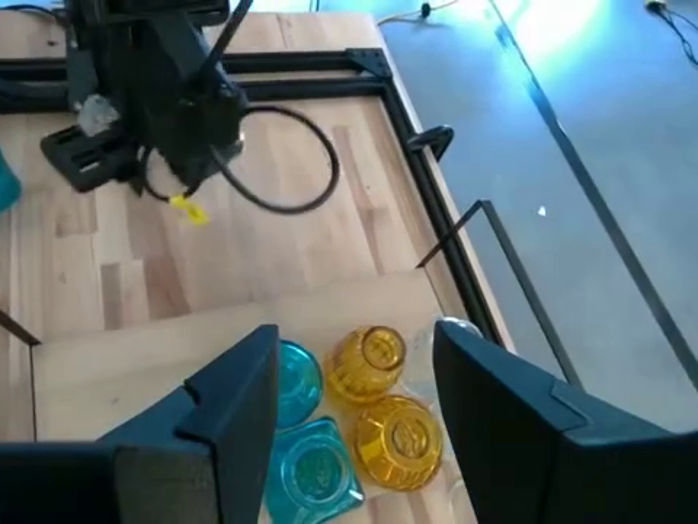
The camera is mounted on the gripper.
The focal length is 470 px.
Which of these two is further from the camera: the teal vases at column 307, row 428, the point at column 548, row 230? The point at column 548, row 230.
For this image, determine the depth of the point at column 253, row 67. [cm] Approximately 66.2cm.
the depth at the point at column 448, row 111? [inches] Approximately 78.7in.
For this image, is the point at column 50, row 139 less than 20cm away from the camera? Nope.
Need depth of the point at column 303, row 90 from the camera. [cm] Approximately 67.0cm.
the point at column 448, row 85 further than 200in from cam Nope.
